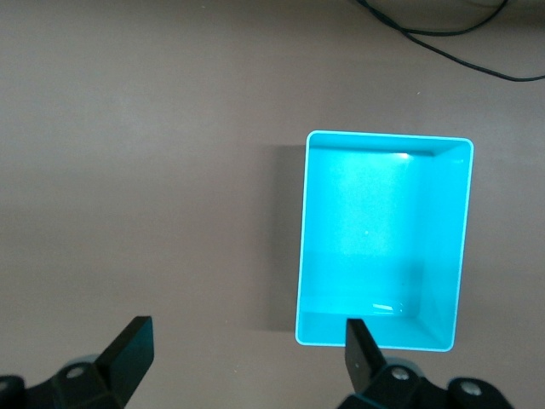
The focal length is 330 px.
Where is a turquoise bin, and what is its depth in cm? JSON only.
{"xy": [387, 196], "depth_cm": 57.6}
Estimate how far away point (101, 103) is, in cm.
57.1
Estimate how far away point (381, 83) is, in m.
0.561
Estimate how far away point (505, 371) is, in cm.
60.1
